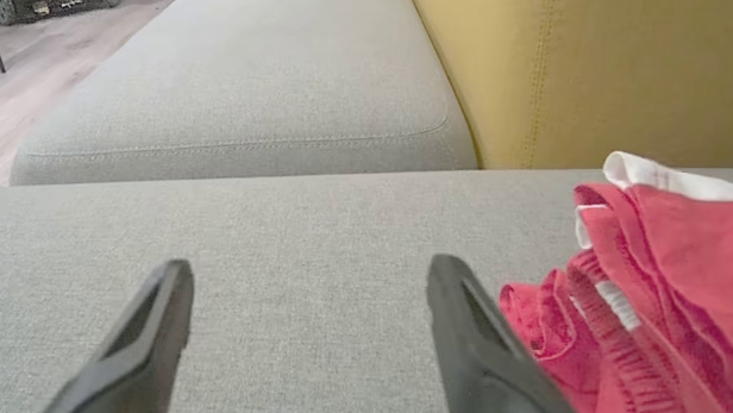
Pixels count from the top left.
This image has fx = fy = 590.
distance from camera to the spot at (112, 186): 19.5 inches
depth of the spot at (19, 38): 104.6 inches
the spot at (245, 408) depth estimate: 10.3 inches
